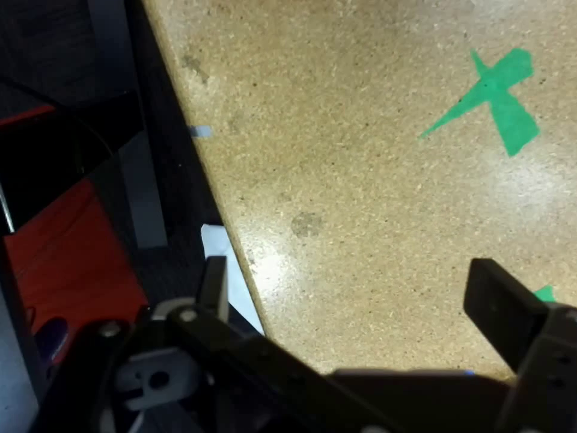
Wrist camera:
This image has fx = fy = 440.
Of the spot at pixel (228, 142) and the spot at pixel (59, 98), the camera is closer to the spot at pixel (228, 142).
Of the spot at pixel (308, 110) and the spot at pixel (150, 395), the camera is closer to the spot at pixel (150, 395).
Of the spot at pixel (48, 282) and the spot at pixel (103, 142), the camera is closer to the spot at pixel (103, 142).
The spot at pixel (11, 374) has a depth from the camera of 8.3 inches.
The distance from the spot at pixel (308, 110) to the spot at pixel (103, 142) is 16.0 inches.
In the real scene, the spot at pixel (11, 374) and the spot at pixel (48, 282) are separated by 32.4 inches, point to point.
